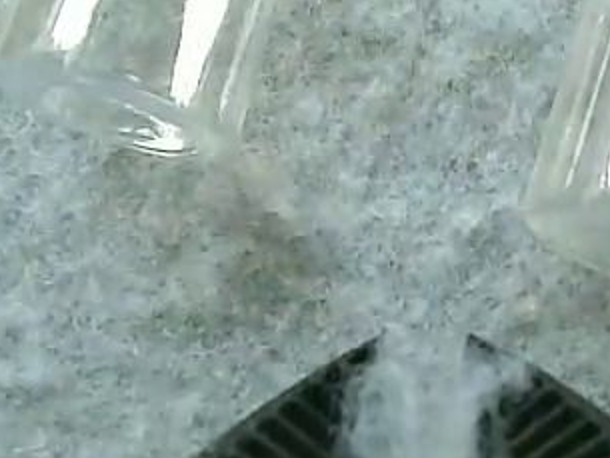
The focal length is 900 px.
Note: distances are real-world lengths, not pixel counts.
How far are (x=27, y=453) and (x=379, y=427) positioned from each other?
79 millimetres

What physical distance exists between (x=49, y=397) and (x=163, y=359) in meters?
0.022

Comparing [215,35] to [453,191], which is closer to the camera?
[453,191]

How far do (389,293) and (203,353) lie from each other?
0.116ft

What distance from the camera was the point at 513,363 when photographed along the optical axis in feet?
0.410

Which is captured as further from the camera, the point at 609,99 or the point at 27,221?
the point at 27,221

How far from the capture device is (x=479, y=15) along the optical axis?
0.169m

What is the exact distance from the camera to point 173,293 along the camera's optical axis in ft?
0.565

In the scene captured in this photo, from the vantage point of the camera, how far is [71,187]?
0.185m

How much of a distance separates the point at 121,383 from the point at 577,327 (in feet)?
0.271

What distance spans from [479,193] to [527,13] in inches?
1.44

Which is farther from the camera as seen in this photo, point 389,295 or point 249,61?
point 249,61

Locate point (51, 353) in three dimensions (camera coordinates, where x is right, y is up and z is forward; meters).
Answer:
(-0.046, -0.023, 0.176)

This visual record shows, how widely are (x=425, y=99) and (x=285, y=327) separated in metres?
0.050

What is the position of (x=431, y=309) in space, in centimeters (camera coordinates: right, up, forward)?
(2.2, -1.4, 15.7)

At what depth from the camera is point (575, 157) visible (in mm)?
157

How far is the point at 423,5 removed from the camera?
0.570ft

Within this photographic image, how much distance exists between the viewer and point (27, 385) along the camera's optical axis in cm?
17.6

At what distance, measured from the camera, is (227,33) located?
18.4 centimetres

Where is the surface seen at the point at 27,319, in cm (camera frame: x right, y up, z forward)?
(-5.2, -1.7, 18.0)

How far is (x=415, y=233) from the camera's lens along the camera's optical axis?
162 millimetres
